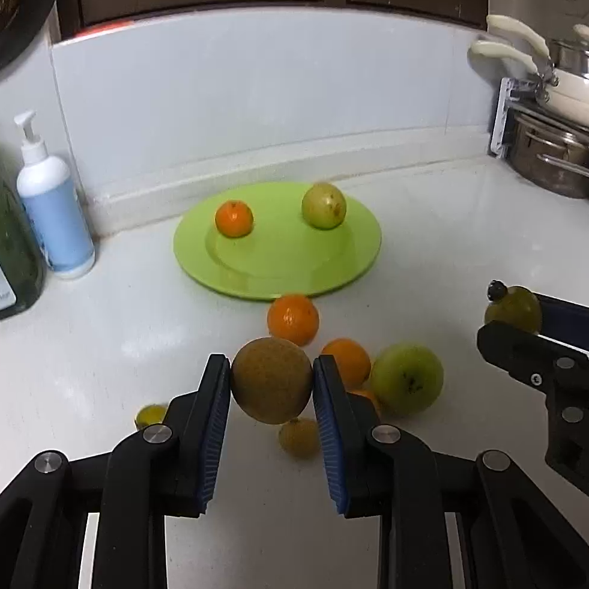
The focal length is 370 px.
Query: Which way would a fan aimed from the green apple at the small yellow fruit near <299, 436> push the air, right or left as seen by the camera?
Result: Left
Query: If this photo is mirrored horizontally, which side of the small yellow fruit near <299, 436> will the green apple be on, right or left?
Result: Left
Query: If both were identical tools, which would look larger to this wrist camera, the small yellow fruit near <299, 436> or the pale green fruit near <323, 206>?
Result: The small yellow fruit
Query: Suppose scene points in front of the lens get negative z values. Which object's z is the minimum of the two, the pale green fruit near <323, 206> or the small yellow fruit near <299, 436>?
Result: The pale green fruit
